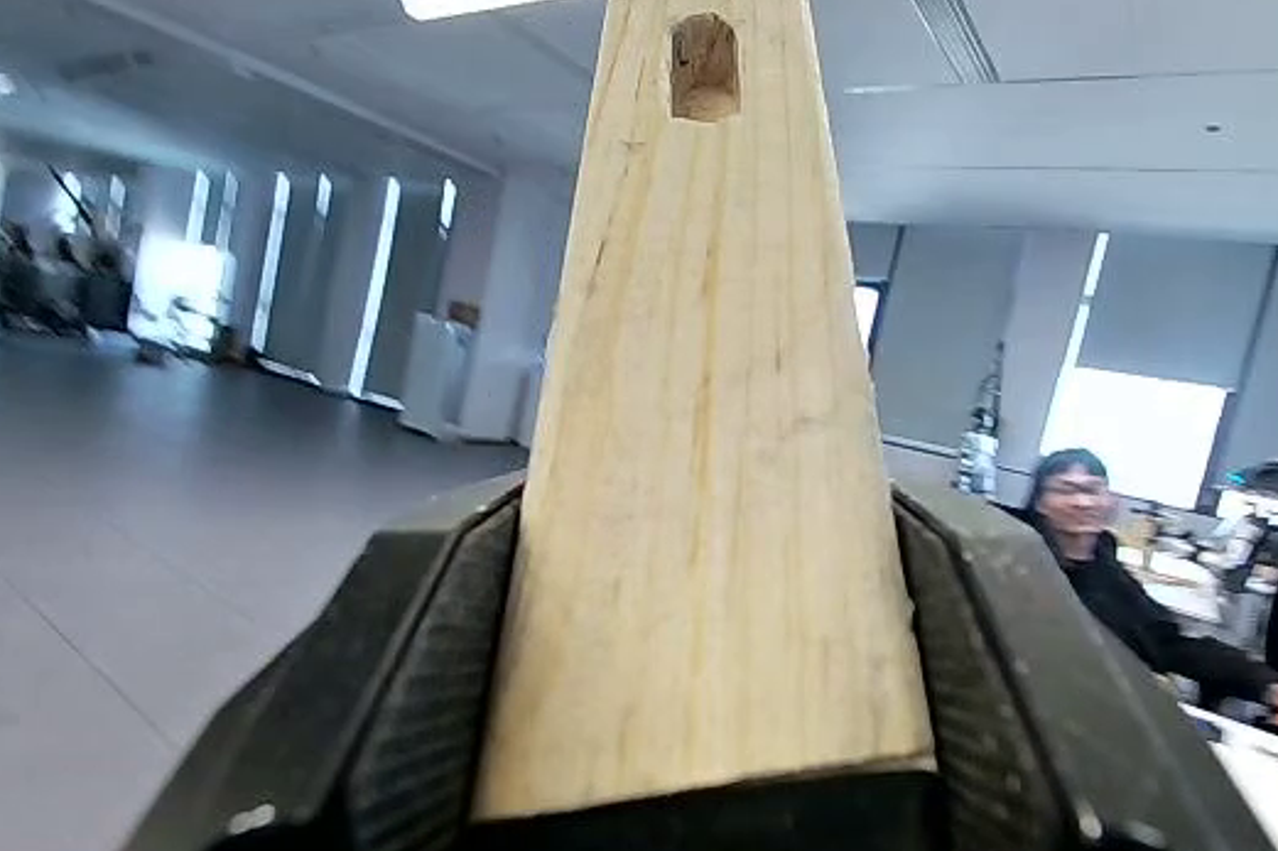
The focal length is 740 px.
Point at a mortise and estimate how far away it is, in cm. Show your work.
Position in the image: (707, 96)
Edges: (670, 69), (736, 66)
Size in the image = √((736 - 670)² + (69 - 66)²) = 66 px
Real size ≈ 1.0 cm
Depth = focal length × real size / size in the image = 740 × 1.0 / 66 = 11.2 cm
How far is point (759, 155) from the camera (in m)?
0.105
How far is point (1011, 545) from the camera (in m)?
0.069
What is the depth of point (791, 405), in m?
0.086
